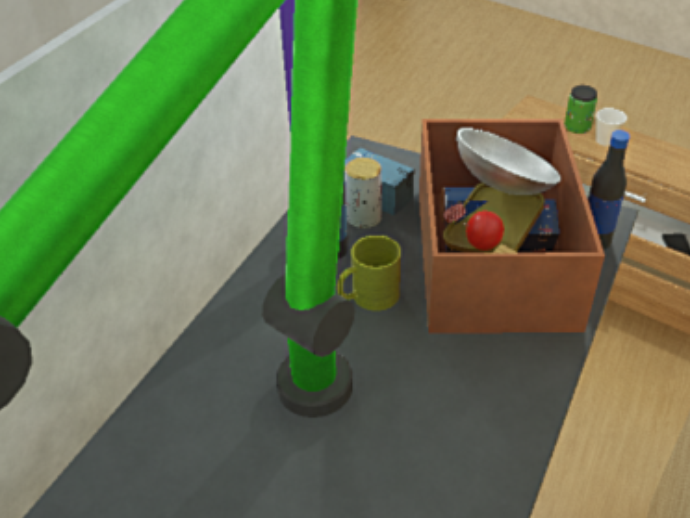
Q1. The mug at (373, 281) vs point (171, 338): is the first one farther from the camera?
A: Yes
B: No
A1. B

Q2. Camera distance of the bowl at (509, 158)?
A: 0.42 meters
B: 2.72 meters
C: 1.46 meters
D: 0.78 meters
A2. C

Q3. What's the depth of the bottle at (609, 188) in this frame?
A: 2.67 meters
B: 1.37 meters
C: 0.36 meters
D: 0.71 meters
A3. B

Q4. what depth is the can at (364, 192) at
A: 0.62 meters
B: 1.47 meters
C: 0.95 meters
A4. B

